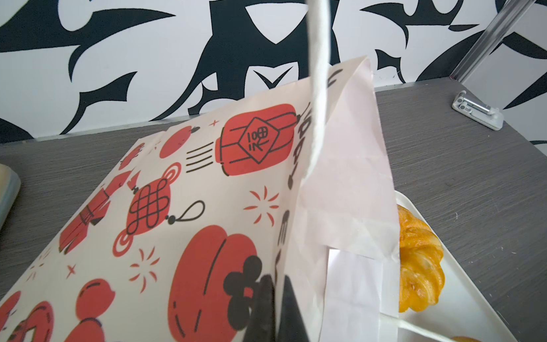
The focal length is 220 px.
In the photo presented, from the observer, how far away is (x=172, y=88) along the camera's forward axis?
405 millimetres

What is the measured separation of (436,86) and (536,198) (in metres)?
0.320

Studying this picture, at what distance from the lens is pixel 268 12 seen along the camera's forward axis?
0.364 m

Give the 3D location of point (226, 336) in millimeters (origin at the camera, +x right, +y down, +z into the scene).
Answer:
(-22, 72, 106)

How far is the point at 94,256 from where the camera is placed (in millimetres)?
172

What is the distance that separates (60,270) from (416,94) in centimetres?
71.4

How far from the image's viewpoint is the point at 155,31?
331 millimetres

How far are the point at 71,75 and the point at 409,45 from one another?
2.242 ft

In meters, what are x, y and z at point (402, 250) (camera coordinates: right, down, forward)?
(0.177, 0.102, 0.310)

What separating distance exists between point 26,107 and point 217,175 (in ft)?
1.374

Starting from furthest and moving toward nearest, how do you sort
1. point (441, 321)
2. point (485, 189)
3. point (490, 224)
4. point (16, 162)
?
1. point (485, 189)
2. point (490, 224)
3. point (16, 162)
4. point (441, 321)

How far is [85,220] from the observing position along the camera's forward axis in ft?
0.699

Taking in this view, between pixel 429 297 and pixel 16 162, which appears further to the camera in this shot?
pixel 16 162

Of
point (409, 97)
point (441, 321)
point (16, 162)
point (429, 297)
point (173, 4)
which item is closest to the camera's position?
point (429, 297)

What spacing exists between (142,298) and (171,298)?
0.023m

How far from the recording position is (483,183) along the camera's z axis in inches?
16.90

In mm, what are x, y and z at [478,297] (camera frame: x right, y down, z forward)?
(279, 161, 308)

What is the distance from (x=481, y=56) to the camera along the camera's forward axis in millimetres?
602

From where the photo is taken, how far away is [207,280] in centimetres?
12.0

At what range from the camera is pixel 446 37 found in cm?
54.7

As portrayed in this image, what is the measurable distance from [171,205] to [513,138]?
28.85 inches

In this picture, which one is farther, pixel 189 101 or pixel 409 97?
pixel 409 97

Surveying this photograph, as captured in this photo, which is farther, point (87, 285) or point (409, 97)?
point (409, 97)
